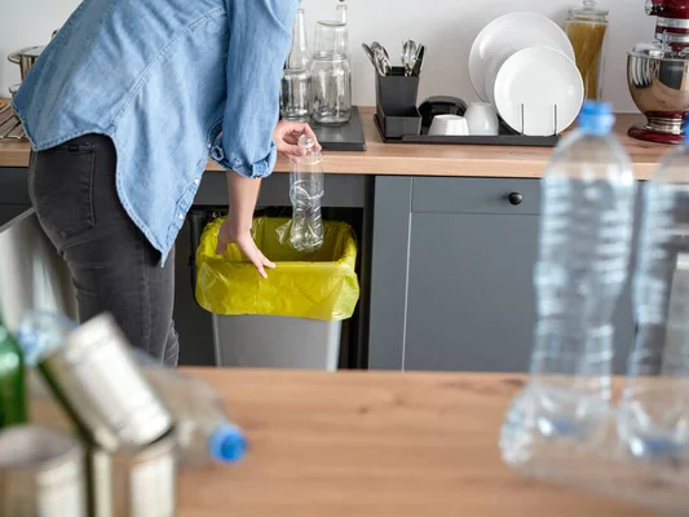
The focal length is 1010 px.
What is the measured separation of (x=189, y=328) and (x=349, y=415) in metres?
1.76

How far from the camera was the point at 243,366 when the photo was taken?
2.38 m

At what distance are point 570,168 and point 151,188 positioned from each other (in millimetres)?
812

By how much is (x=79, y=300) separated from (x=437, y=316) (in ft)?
3.04

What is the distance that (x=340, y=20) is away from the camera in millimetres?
2646

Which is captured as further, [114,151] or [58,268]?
[58,268]

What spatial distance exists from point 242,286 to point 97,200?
700 millimetres

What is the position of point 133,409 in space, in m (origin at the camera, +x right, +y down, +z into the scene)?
(-0.16, 0.12, 0.77)

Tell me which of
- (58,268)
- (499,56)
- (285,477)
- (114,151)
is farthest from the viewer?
(499,56)

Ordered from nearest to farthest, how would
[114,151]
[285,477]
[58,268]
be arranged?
[285,477] < [114,151] < [58,268]

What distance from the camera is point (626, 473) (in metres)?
0.92

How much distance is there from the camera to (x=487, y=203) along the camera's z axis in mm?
2255

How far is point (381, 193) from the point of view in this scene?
223 cm

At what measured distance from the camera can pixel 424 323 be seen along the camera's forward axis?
2370mm

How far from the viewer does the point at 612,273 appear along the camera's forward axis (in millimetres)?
1009

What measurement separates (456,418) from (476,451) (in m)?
0.07

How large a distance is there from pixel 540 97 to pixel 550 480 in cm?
168

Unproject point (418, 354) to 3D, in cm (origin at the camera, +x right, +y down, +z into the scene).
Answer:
(18, 23, 239)

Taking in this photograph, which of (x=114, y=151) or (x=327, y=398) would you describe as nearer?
(x=327, y=398)

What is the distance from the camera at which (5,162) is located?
7.17ft

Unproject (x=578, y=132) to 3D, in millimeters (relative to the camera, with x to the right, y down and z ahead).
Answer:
(220, -119, 946)

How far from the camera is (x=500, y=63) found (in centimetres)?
253
